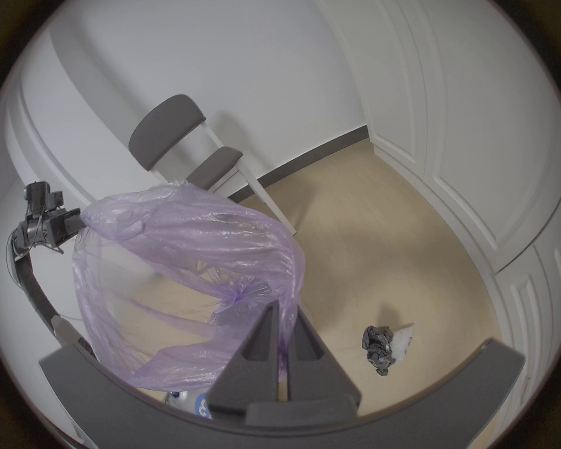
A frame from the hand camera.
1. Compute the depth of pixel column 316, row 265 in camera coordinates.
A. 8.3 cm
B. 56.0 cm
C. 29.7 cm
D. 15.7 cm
B. 56.0 cm
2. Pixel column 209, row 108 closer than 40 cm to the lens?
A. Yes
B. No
B. No
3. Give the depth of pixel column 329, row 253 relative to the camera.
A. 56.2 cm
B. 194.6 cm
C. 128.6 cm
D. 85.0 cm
A. 56.2 cm
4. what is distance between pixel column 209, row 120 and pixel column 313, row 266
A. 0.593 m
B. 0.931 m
B. 0.931 m
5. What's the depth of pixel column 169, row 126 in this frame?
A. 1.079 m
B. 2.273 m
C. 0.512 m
C. 0.512 m
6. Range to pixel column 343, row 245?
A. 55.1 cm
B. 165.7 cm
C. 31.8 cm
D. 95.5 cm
A. 55.1 cm
